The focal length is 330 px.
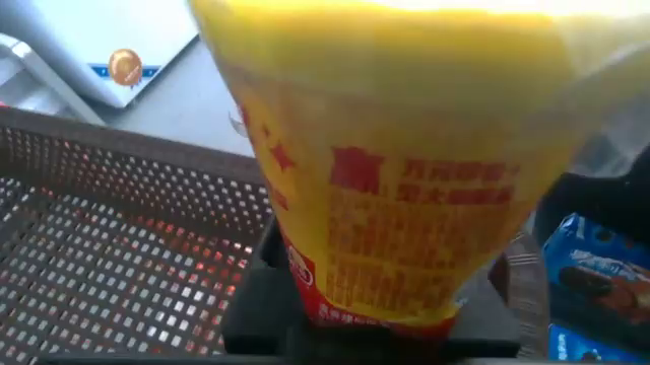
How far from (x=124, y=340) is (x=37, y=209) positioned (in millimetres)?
167

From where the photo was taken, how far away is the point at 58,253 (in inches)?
11.24

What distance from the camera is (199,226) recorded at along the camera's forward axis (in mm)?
278

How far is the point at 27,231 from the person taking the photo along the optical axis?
11.79 inches

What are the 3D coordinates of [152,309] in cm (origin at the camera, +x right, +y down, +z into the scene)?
(-13.2, 9.4, 25.3)

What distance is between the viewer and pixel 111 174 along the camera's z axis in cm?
27.0

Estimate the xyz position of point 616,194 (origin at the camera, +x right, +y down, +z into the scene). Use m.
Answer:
(0.364, 0.009, 0.416)

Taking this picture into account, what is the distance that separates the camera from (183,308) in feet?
0.825

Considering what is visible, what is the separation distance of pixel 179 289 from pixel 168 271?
0.020 metres

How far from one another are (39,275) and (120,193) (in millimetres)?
95

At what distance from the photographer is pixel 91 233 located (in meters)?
0.293

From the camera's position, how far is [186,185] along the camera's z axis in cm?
24.8

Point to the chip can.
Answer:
(406, 193)

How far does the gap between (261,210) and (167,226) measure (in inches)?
4.17

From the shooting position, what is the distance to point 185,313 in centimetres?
24.9
